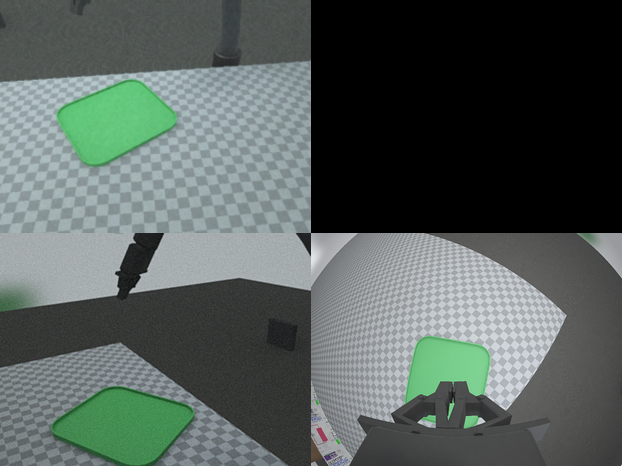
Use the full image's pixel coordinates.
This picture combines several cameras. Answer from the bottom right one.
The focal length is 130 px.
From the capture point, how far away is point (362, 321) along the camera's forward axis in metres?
0.434

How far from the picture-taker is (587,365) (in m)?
1.051

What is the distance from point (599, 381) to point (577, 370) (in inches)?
19.00

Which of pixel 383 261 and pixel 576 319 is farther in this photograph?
pixel 576 319

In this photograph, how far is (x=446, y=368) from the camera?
1.270ft

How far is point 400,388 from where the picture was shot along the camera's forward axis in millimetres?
382

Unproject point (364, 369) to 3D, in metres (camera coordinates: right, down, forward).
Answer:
(-0.388, 0.075, 0.397)

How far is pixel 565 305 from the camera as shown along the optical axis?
46.71 inches

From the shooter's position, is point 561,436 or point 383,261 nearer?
point 383,261

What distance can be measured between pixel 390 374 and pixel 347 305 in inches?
18.98

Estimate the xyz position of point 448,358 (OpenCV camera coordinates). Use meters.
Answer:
(-0.054, 0.025, 0.393)

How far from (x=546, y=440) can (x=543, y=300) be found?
1312 millimetres

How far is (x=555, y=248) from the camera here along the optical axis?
1.395 metres

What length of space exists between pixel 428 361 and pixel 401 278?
15.18 inches

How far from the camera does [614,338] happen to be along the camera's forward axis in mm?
1089

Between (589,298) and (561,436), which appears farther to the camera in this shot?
(589,298)

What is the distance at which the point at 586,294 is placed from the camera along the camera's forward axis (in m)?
1.220
